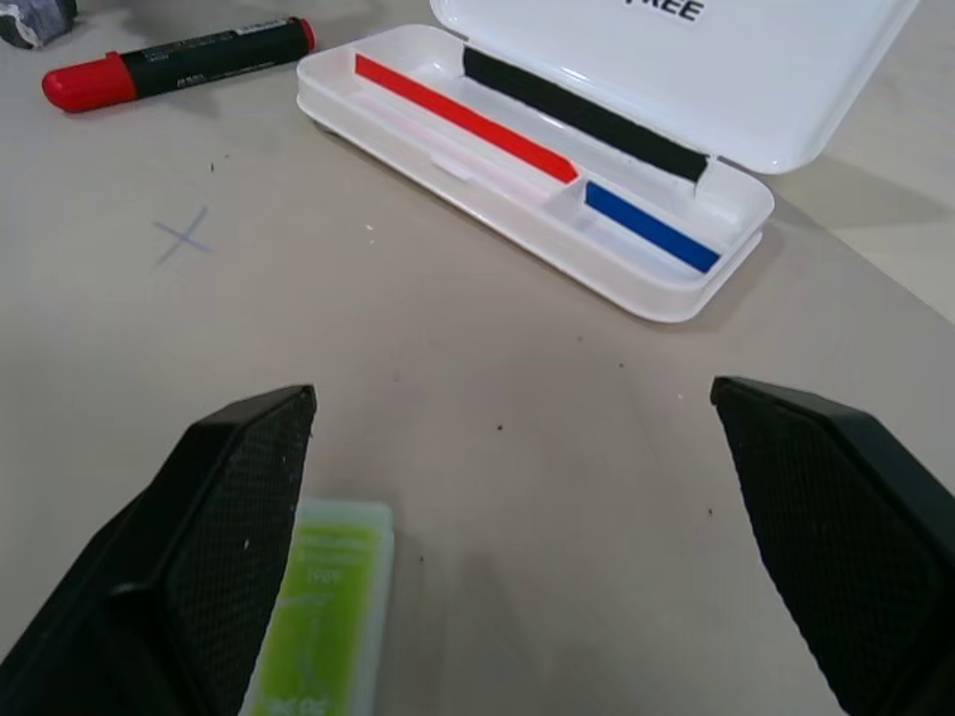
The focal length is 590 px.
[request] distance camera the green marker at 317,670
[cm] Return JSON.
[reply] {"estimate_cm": 11.7}
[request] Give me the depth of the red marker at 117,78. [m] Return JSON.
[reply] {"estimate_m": 0.258}
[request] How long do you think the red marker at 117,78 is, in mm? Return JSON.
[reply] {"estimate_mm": 128}
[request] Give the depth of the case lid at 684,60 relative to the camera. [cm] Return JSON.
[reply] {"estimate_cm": 24.3}
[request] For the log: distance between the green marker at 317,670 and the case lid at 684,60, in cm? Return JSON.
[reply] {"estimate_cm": 25.5}
